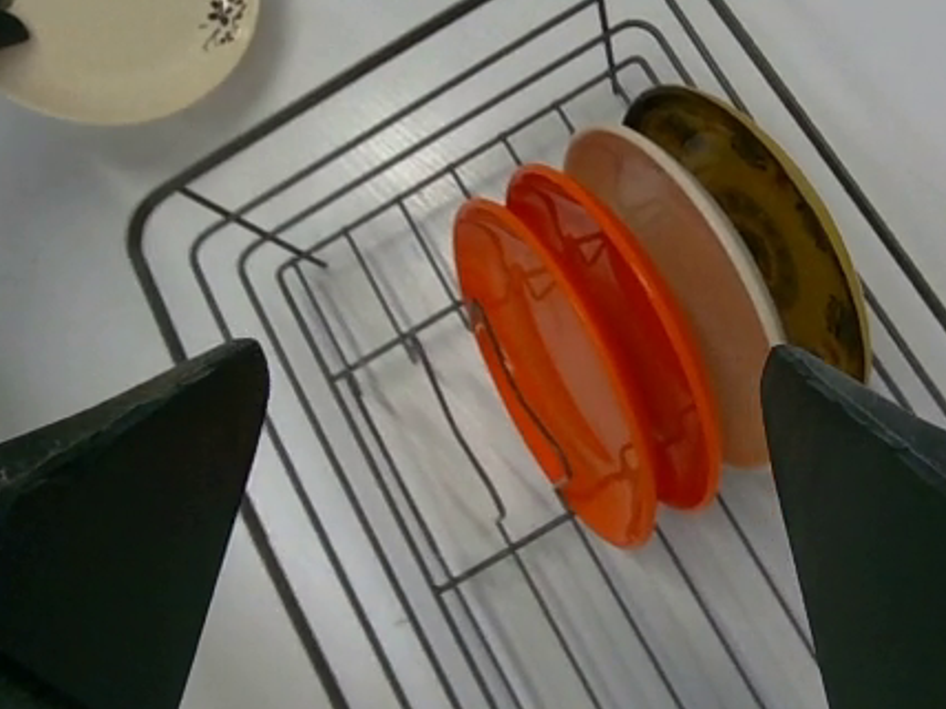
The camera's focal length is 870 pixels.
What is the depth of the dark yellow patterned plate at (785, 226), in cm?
31.9
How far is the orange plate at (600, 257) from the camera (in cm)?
29.9
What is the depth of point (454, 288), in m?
0.43
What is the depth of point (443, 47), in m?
0.46
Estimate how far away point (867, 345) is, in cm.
28.8
